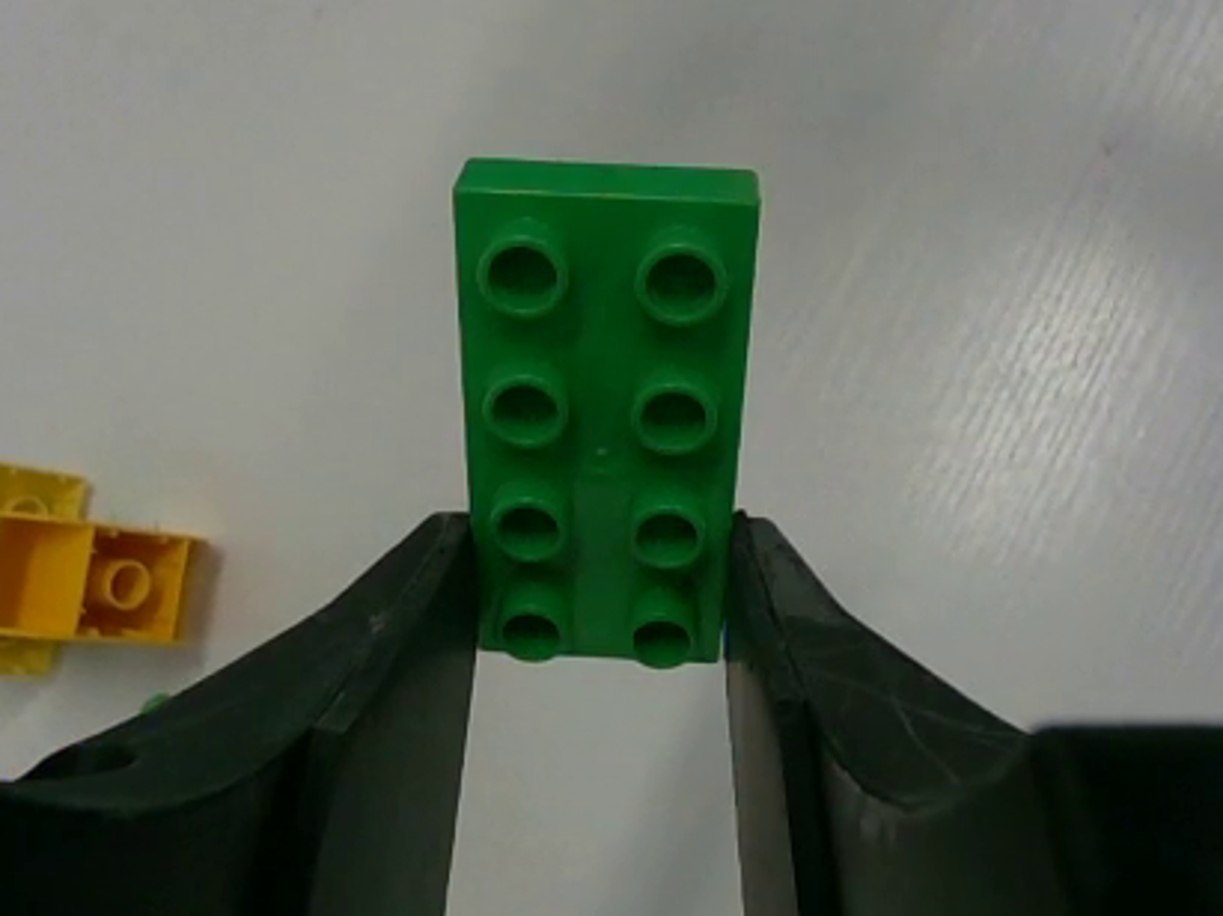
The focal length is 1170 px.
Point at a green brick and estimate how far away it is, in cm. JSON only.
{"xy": [602, 358], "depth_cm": 12.6}
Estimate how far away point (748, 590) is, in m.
0.117
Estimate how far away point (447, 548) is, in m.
0.131
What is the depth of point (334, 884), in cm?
8.0
